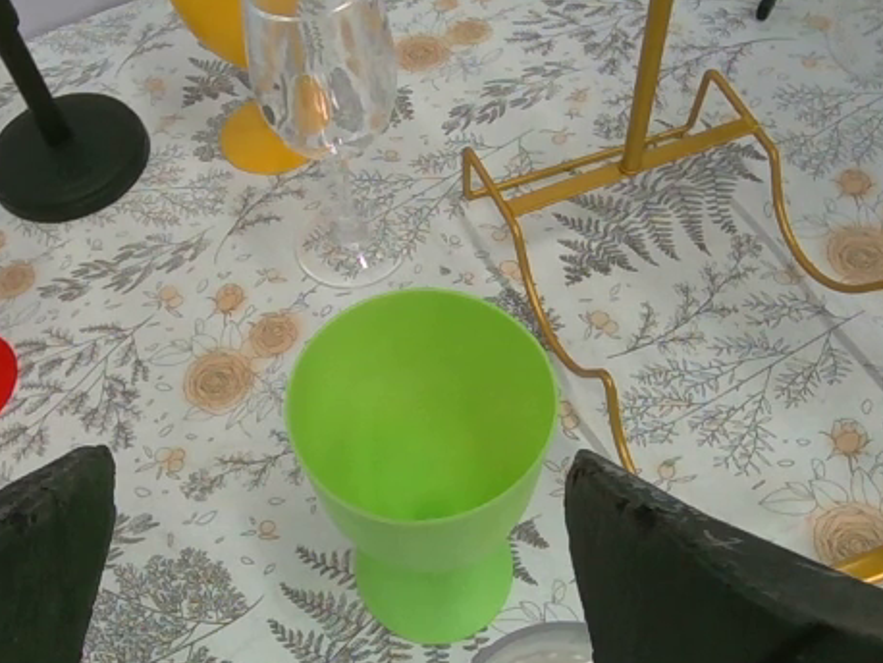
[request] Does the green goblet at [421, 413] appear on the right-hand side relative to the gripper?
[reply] yes
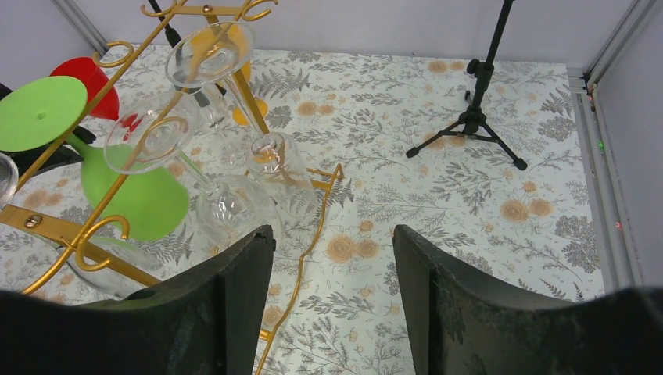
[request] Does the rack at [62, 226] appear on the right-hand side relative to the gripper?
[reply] no
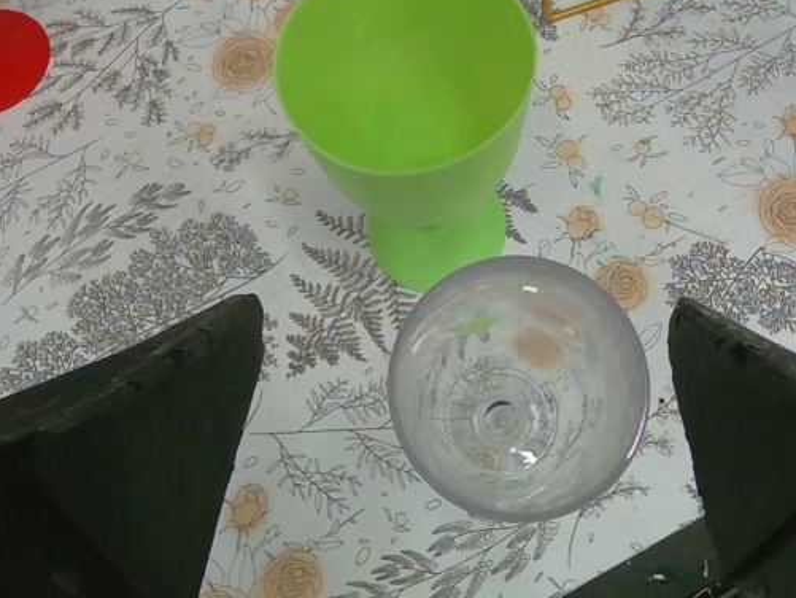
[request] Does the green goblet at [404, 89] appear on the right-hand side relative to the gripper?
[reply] no
